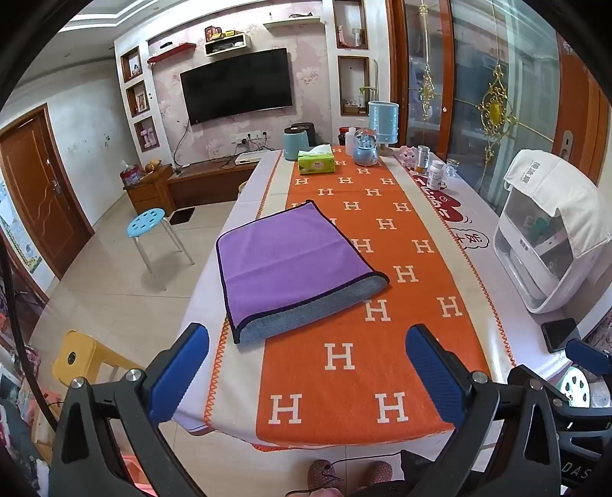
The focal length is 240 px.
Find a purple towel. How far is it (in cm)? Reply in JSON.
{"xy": [290, 270], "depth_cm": 48.3}
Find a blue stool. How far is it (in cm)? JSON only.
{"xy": [152, 218], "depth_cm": 132.9}
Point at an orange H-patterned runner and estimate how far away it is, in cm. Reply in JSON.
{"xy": [340, 380], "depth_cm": 31.3}
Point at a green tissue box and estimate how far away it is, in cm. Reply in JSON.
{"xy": [315, 161], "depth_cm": 80.7}
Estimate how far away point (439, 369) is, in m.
0.075
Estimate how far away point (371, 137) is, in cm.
80.3
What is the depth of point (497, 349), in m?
0.294
